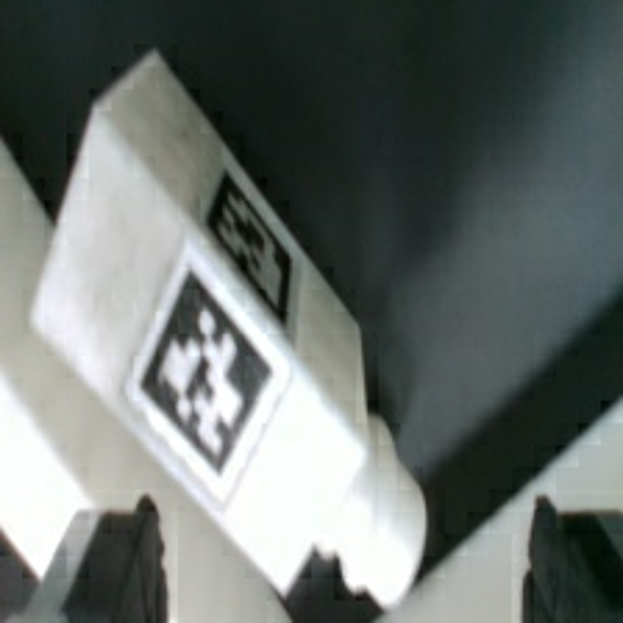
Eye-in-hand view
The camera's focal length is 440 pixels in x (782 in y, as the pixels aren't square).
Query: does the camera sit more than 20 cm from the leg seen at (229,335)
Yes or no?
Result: No
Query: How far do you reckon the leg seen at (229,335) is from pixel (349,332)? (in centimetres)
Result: 3.6
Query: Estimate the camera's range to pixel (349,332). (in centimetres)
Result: 11.1
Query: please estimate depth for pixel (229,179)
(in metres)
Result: 0.099
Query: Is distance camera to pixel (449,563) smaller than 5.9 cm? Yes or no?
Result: No
